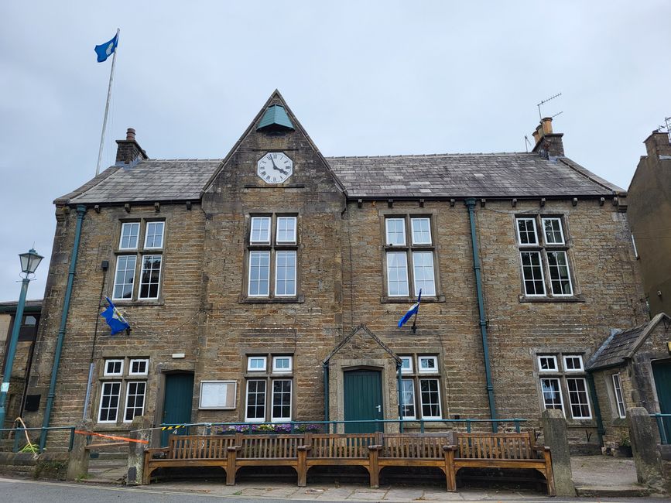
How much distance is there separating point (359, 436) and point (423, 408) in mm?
4604

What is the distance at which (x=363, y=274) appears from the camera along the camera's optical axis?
50.7 ft

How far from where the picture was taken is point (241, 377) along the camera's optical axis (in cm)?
1405

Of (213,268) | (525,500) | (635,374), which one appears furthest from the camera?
(213,268)

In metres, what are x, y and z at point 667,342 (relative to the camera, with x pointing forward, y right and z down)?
(12.99, 8.42, 2.31)

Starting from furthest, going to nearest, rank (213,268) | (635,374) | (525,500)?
(213,268)
(635,374)
(525,500)

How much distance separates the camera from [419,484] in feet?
33.0

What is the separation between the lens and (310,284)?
49.0 feet

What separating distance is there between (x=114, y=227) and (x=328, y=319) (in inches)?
296

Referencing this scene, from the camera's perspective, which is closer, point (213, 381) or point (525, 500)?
point (525, 500)

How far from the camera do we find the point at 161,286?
51.0 feet

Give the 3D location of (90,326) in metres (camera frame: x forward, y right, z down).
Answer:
(15.20, -7.28, 2.22)

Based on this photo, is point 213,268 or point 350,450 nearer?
point 350,450

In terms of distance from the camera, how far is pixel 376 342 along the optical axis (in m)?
13.6

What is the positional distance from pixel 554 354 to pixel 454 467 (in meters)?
6.75

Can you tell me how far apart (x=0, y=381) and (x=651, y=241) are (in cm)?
2598

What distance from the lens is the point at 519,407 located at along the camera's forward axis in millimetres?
14195

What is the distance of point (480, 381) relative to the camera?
14.4m

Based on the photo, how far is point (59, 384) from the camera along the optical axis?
14.6 metres

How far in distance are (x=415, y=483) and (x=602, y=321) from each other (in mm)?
8434

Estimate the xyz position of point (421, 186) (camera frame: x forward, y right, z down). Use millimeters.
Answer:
(16984, 2849, -2169)

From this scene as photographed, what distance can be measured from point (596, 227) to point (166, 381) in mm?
13944

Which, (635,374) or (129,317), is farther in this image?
(129,317)
